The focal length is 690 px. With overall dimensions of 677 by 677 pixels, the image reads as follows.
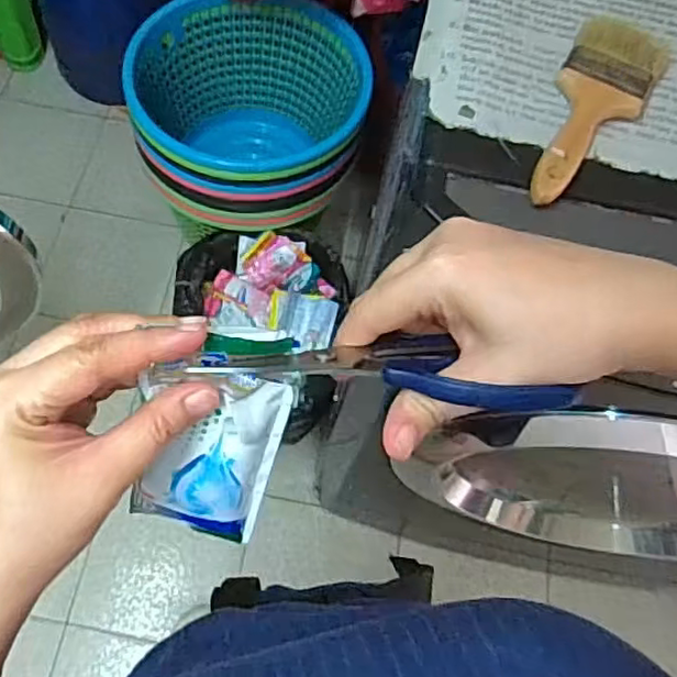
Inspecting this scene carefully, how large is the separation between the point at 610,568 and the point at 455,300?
1.33m

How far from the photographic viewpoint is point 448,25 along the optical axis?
0.60 meters

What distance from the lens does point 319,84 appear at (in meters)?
1.38

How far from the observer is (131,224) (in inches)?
64.91

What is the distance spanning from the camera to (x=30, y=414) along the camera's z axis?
263mm

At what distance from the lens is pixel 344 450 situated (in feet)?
4.70

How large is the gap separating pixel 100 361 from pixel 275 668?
140 mm

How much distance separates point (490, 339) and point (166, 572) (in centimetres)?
121.9

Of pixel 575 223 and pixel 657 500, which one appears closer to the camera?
pixel 575 223

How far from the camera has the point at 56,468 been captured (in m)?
0.27

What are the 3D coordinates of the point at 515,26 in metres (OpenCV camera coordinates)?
(0.158, -0.281, 0.612)

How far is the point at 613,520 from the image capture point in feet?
3.32

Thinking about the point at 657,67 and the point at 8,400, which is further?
the point at 657,67

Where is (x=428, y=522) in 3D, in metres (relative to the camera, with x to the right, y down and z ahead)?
(0.174, 0.362, 1.436)

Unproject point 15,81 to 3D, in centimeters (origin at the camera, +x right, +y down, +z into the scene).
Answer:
(-87.3, -69.6, 176.2)

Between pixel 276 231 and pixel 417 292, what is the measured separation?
1091 millimetres

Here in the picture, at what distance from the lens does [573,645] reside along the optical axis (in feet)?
0.96

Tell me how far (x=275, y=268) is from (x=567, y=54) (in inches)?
32.16

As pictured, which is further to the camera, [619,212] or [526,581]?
[526,581]

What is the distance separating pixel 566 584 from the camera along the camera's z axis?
4.739 feet

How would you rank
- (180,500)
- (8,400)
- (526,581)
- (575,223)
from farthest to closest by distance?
(526,581)
(575,223)
(180,500)
(8,400)

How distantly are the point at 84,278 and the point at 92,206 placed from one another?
0.19 m

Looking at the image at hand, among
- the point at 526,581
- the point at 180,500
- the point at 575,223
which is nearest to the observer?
the point at 180,500
